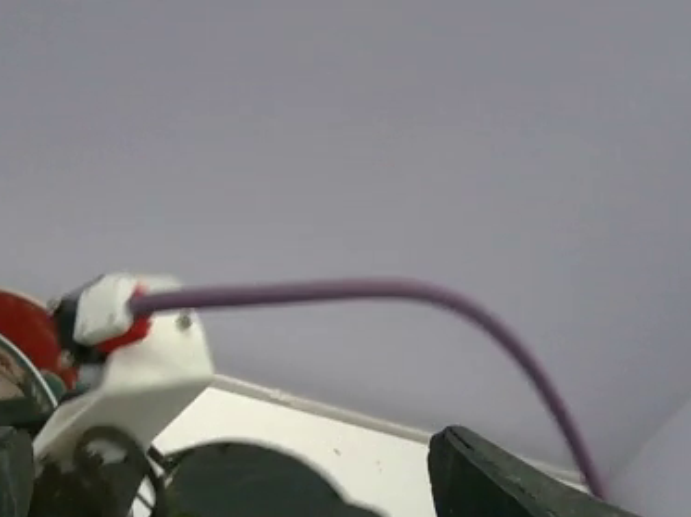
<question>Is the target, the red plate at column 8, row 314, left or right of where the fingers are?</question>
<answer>Left</answer>
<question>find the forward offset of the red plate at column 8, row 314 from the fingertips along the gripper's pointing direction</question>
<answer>21.1 cm</answer>
